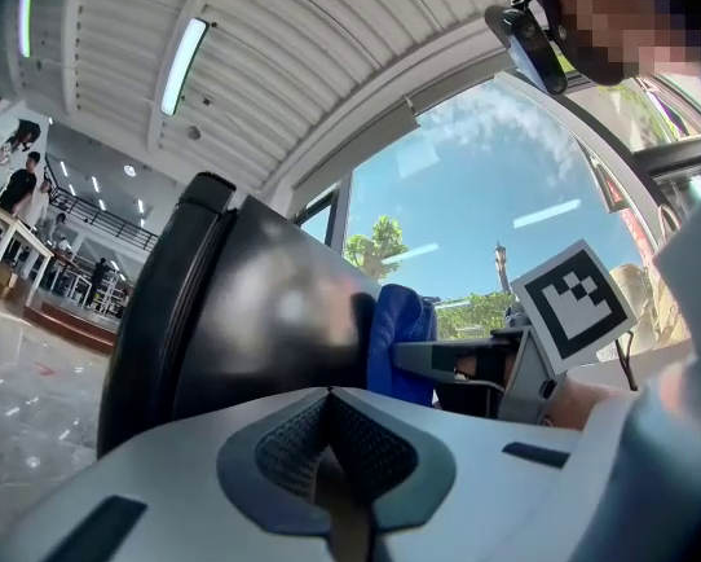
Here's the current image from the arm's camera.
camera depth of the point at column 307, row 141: 211 centimeters.
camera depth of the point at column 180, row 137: 194 centimeters.
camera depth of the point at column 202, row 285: 10 centimeters.
